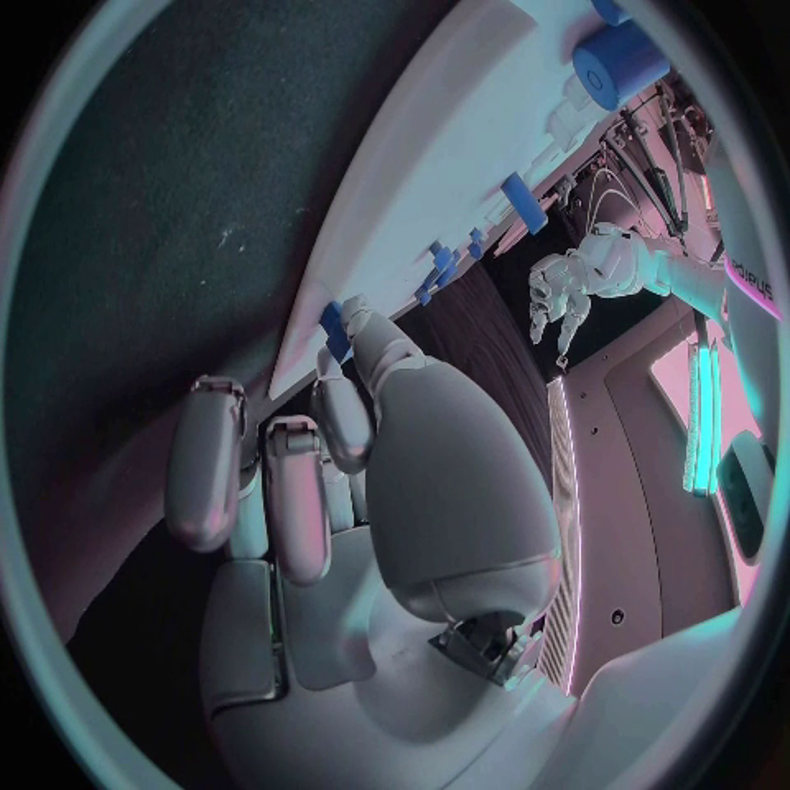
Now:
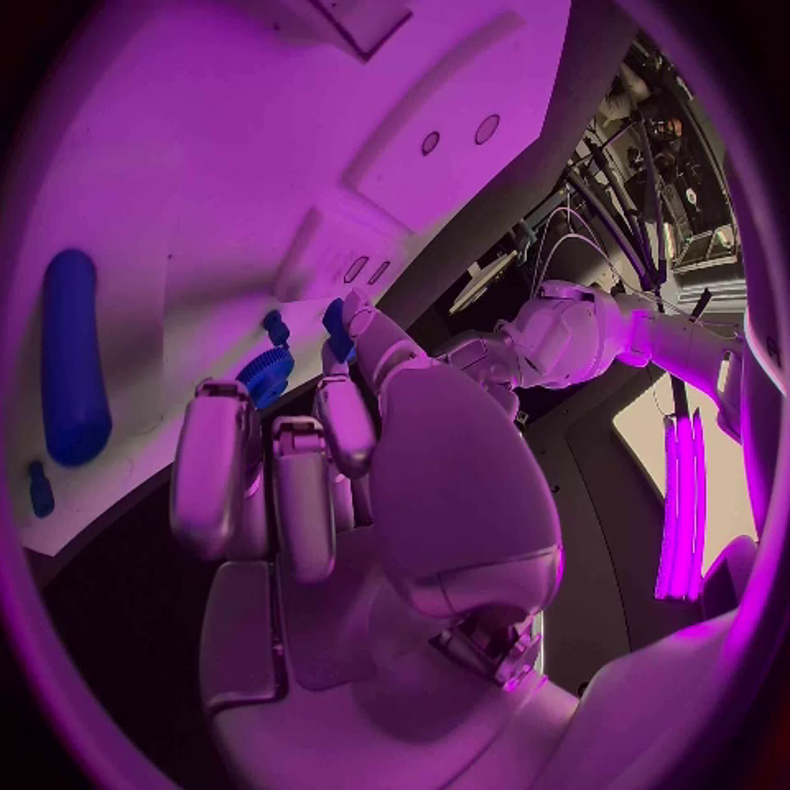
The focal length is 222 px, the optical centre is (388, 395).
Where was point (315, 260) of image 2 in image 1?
[505, 205]
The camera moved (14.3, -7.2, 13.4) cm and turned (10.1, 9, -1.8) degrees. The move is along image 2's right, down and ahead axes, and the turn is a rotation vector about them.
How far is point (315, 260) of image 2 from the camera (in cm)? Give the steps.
Match in image 1: (505, 205)
Lens distortion: too large to triangulate
Estimated depth ≈ 11.0 cm
